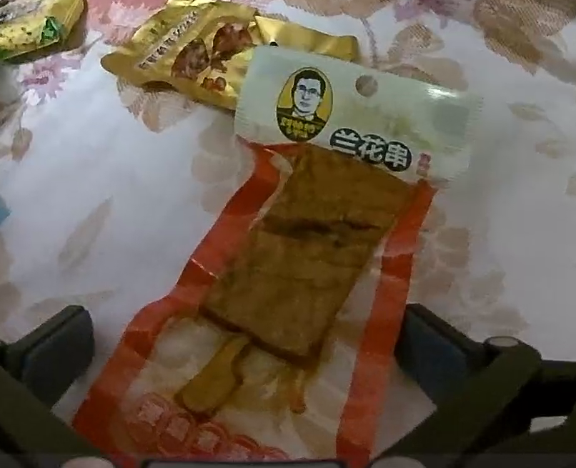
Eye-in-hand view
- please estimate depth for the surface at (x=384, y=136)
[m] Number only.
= 0.167
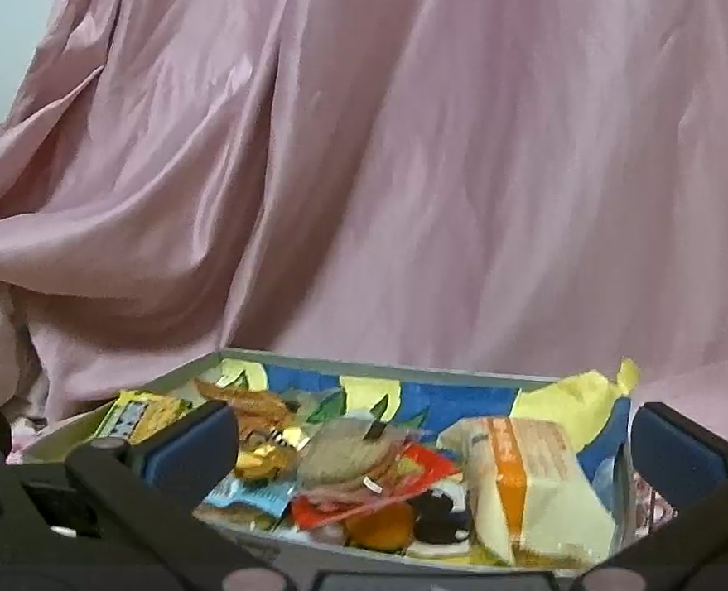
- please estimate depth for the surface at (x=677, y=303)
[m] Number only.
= 0.529
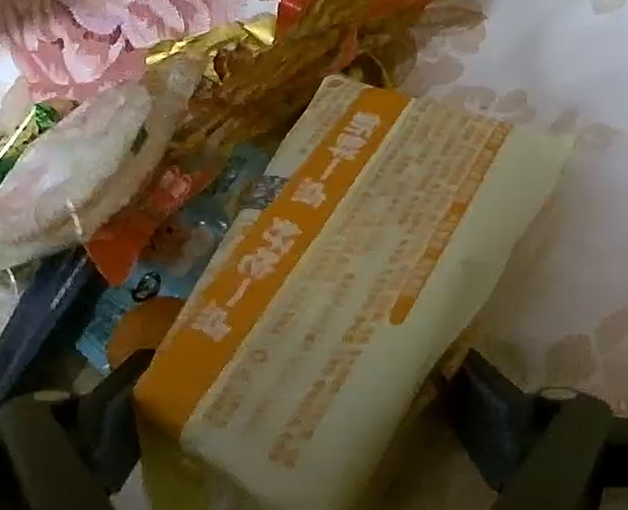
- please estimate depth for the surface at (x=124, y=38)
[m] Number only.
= 0.297
